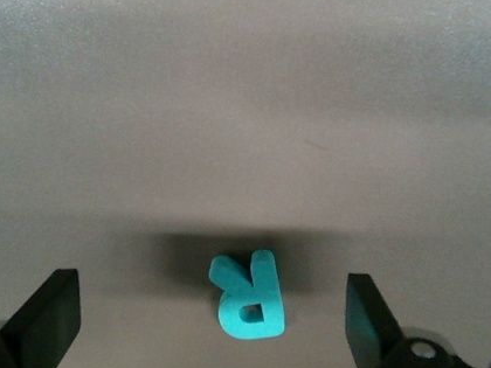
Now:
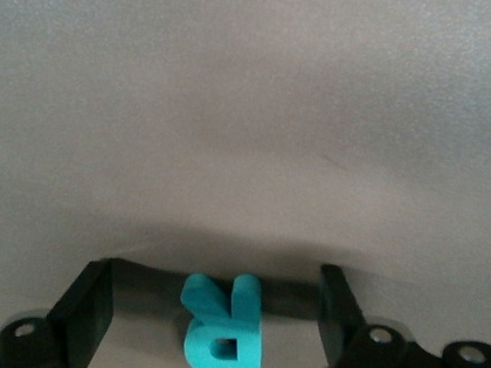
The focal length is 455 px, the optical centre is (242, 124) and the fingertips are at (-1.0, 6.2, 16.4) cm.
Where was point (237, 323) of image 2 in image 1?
[260, 291]
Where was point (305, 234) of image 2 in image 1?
[302, 208]
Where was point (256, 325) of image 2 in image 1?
[276, 291]
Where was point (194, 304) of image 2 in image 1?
[221, 280]
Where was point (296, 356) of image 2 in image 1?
[315, 314]
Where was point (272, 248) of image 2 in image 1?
[277, 224]
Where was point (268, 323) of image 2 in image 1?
[286, 288]
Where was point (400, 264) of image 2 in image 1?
[387, 221]
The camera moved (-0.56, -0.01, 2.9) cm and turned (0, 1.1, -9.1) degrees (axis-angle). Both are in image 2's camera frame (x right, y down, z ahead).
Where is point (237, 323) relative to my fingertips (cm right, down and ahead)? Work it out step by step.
Match in image 1: (260, 291)
Lens distortion: small
Without the rotation = (260, 291) rotated by (0, -1.1, 9.1) degrees = (225, 291)
Disparity in y = 291 - 323 = -32 px
Pixels from centre = 291 - 124 = 167 px
Depth = (focal length * move down - pixels from centre * move ahead) / disparity = (455 * (-0.01) - 167 * 2.9) / (-32) = (-4.55 - 484.3) / (-32) = -488.85 / (-32) = 15.3 cm
Right of the camera = (x - centre x) * depth / focal length = (237 - 242) * 15.3 / 455 = -0.2 cm
Down from the camera = (y - centre y) * depth / focal length = (323 - 124) * 15.3 / 455 = 6.7 cm
From the fingertips = (right, down, depth) - fingertips = (-0.2, 6.7, 15.3) - (-1.0, 6.2, 16.4) = (0.8, 0.5, -1.1) cm
Between the fingers? yes
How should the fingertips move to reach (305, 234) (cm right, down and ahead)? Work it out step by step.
Match in image 1: (302, 208)
Lens distortion: small
Without the rotation = (302, 208) rotated by (0, -1.1, 9.1) degrees = (279, 216)
Disparity in x = 279 - 305 = -26 px
Pixels from centre = 279 - 242 = 37 px
Depth = (focal length * move right - pixels from centre * move ahead) / disparity = (455 * (-0.56) - 37 * 2.9) / (-26) = (-254.8 - 107.3) / (-26) = -362.1 / (-26) = 13.9 cm
Right of the camera = (x - centre x) * depth / focal length = (305 - 242) * 13.9 / 455 = 1.9 cm
Down from the camera = (y - centre y) * depth / focal length = (234 - 124) * 13.9 / 455 = 3.4 cm
From the fingertips = (right, down, depth) - fingertips = (1.9, 3.4, 13.9) - (-1.0, 6.2, 16.4) = (2.9, -2.8, -2.5) cm
Between the fingers? no
